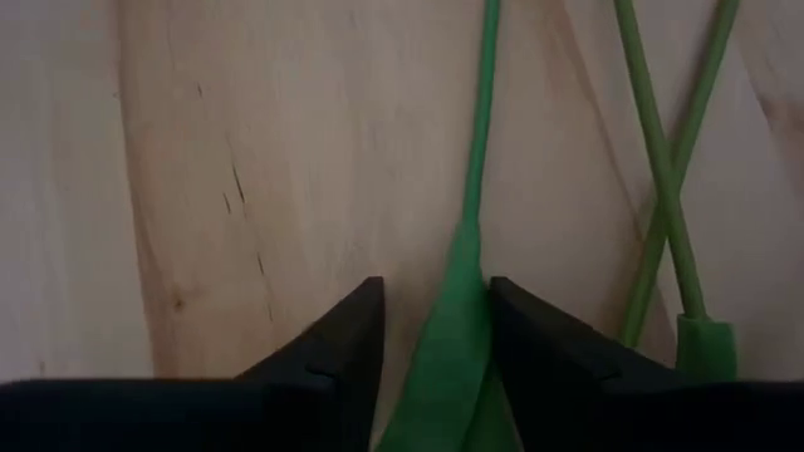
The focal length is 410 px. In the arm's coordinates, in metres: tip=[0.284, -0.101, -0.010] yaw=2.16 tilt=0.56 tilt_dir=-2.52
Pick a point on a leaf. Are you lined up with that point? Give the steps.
Leaf: pixel (446, 339)
Going straight down, the gripper lands at: (442, 300)
Error right in the image ~ 0.000 m
Error up in the image ~ -0.009 m
Image right, in the arm's axes = (cos(yaw), sin(yaw)) = (cos(2.16), sin(2.16)) = (-0.556, 0.831)
Image up, in the arm's axes = (-sin(yaw), cos(yaw)) = (-0.831, -0.556)
Move = error right * image right + error up * image up = 0.000 * (-0.556, 0.831) + (-0.009) * (-0.831, -0.556) = (0.007, 0.005) m
New position = tip + move = (0.284, -0.101) + (0.007, 0.005) = (0.291, -0.096) m
Distance to move = sqrt(0.007**2 + 0.005**2) = 0.009 m
Lined up (within 0.02 m)? 0.009 < 0.02, so yes
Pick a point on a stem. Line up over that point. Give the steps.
Stem: pixel (480, 139)
Going straight down, the gripper lands at: (442, 300)
Error right in the image ~ 0.011 m
Error up in the image ~ 0.041 m
Image right, in the arm's axes = (cos(yaw), sin(yaw)) = (cos(2.16), sin(2.16)) = (-0.556, 0.831)
Image up, in the arm's axes = (-sin(yaw), cos(yaw)) = (-0.831, -0.556)
Move = error right * image right + error up * image up = 0.011 * (-0.556, 0.831) + 0.041 * (-0.831, -0.556) = (-0.040, -0.014) m
New position = tip + move = (0.284, -0.101) + (-0.040, -0.014) = (0.244, -0.115) m
Distance to move = sqrt((-0.040)**2 + (-0.014)**2) = 0.042 m
Lined up to begin with (within 0.02 m)? 0.042 >= 0.02, so no
